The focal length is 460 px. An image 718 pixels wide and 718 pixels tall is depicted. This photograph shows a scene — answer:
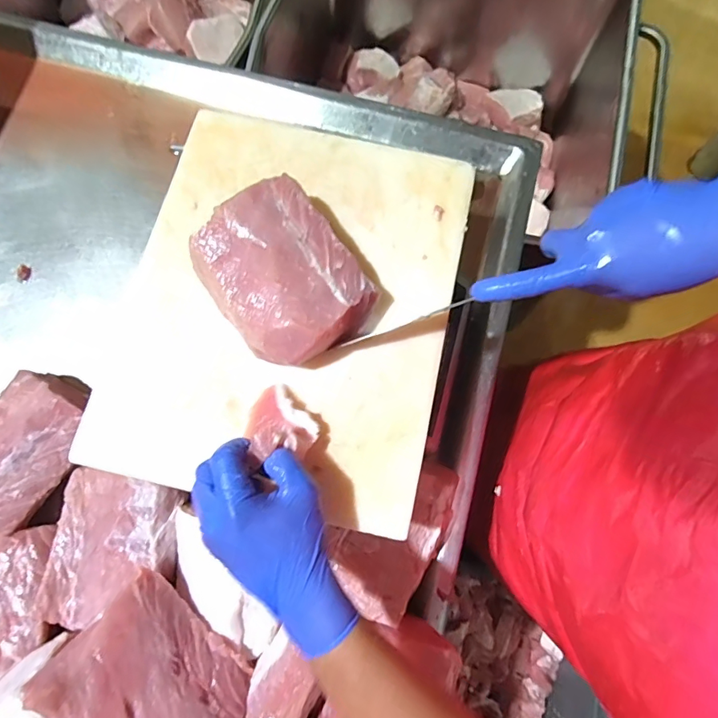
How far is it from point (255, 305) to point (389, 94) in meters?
0.942

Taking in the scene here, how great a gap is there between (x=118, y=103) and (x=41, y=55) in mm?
142

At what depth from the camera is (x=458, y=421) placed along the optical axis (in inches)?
20.77

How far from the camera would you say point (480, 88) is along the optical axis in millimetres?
1188

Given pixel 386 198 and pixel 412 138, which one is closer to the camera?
pixel 386 198

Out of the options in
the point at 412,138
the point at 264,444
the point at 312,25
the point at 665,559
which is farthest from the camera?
the point at 312,25

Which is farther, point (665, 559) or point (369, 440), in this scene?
point (369, 440)

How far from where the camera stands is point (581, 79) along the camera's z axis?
116.4cm

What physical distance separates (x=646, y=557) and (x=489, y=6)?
1.483 meters

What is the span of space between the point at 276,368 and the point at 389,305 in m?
0.122

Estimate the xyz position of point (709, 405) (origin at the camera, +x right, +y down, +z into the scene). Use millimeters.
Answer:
(190, 25, 247)

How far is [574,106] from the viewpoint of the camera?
47.21 inches

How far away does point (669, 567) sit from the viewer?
8.73 inches

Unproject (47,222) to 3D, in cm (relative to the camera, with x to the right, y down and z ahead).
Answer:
(-40.8, -17.8, 59.8)

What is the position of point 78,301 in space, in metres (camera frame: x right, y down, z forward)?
(-0.353, -0.072, 0.577)

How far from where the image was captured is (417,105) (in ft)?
3.496

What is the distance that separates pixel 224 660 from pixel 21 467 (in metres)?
0.282

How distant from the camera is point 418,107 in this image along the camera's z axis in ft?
3.492

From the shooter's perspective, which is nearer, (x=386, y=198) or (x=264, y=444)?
(x=264, y=444)

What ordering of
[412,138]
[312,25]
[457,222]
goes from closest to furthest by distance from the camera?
[457,222] → [412,138] → [312,25]

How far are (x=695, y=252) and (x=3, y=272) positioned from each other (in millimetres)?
729

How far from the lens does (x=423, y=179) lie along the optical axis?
1.547 ft

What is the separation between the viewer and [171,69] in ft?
2.104
